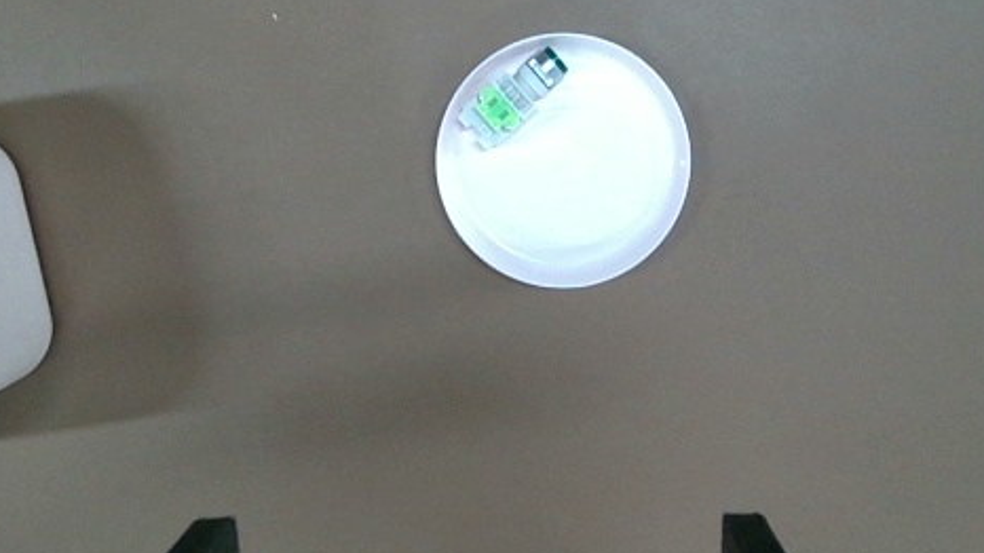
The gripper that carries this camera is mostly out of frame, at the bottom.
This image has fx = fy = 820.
the green-faced switch at <499, 102> distance from lens (inches): 22.7
wrist cam up-down from the gripper's centerline to the green-faced switch at <499, 102> (inches): up by 4.0
